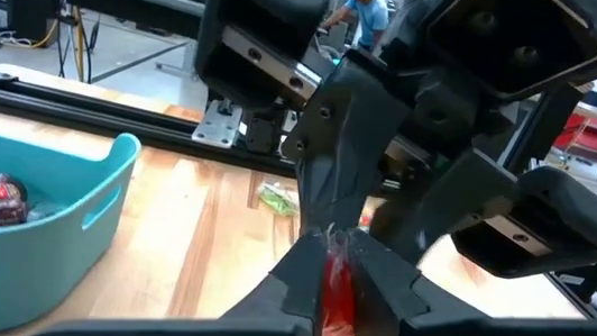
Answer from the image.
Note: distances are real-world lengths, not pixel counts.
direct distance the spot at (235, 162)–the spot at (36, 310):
28.4 centimetres
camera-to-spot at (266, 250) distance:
32.5 centimetres
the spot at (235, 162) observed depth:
46.0 centimetres
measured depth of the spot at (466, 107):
13.5 centimetres
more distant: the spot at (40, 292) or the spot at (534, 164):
the spot at (534, 164)
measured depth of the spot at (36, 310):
19.8 centimetres
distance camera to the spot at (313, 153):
14.9 centimetres
